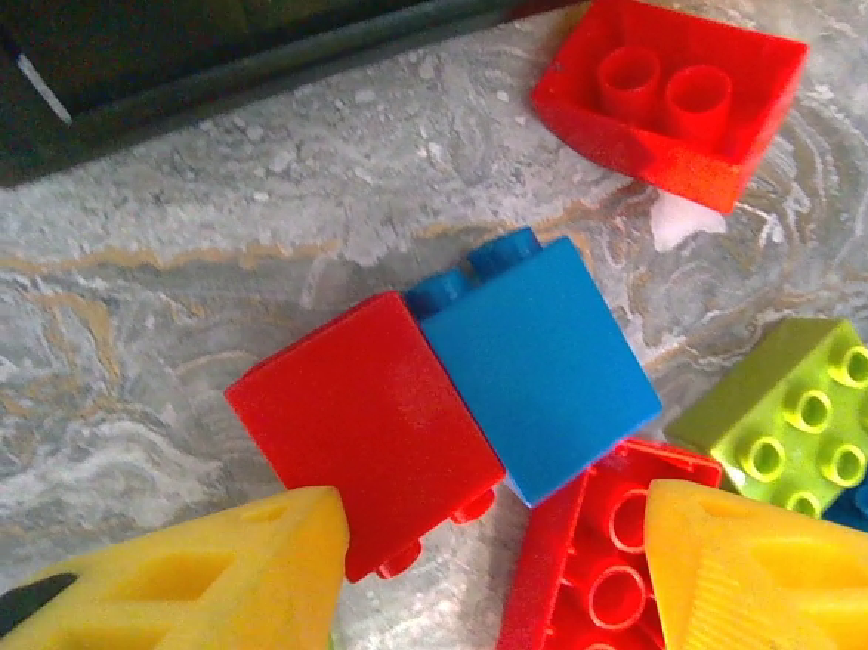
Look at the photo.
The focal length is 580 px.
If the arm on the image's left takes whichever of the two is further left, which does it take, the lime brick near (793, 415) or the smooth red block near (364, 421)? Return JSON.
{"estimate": "the smooth red block"}

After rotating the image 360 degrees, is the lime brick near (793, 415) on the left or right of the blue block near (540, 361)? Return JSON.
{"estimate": "right"}

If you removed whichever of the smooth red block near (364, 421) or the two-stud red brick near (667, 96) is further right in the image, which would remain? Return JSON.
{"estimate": "the smooth red block"}

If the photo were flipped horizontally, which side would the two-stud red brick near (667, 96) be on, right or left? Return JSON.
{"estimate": "left"}

